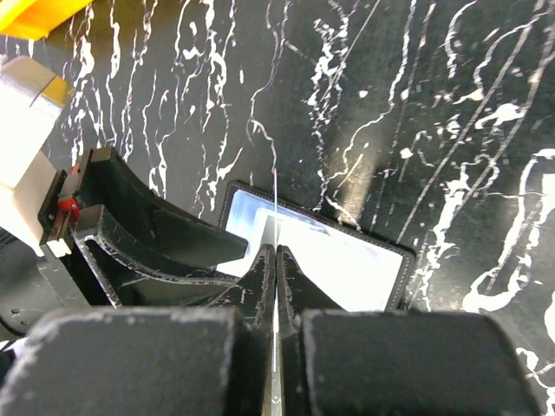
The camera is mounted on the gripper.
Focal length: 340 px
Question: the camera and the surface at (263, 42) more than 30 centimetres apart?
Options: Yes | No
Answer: No

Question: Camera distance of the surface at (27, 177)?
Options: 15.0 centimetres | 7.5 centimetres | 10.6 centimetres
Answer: 15.0 centimetres

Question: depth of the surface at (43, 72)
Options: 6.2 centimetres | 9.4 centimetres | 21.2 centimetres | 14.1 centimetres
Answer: 14.1 centimetres

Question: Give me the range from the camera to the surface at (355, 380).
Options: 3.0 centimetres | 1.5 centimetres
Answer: 3.0 centimetres

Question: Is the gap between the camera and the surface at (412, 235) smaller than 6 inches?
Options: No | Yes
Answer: No

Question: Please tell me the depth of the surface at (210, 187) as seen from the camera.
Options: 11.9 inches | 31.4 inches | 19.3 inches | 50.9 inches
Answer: 11.9 inches

